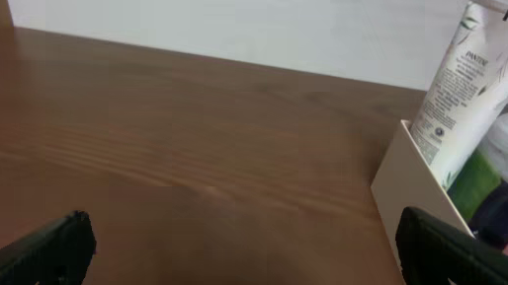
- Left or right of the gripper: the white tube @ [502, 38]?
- Right.
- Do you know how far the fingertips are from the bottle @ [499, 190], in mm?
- About 259 mm.
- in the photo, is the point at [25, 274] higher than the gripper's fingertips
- No.
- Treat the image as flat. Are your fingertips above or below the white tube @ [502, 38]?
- Below.
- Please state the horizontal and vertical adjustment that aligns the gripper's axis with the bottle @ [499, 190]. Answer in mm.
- Right 206 mm and down 93 mm.
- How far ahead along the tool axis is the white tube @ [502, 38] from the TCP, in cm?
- About 15.4 cm.
